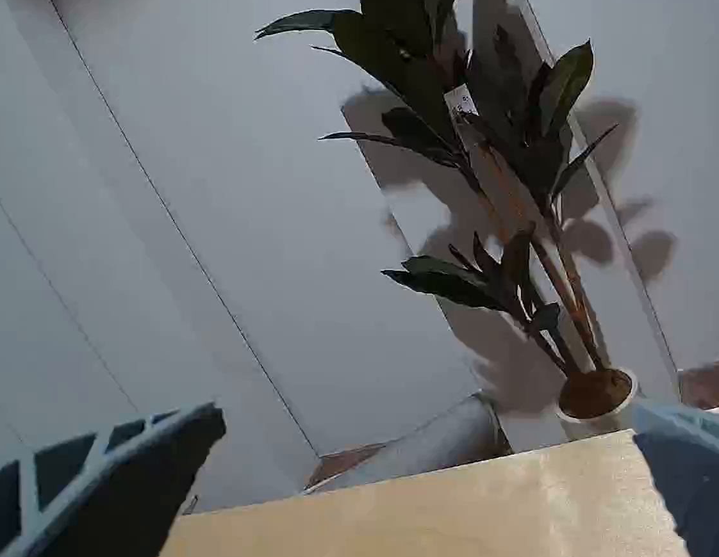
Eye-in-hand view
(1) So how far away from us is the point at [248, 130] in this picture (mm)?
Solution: 1831 millimetres.
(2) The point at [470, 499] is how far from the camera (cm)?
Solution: 59.2 centimetres.
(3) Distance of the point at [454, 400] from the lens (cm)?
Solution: 203.0 centimetres.
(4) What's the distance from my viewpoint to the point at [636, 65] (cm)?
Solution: 141.0 centimetres.
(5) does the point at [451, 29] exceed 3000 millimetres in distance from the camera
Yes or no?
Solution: No.
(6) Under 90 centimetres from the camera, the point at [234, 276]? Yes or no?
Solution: No.
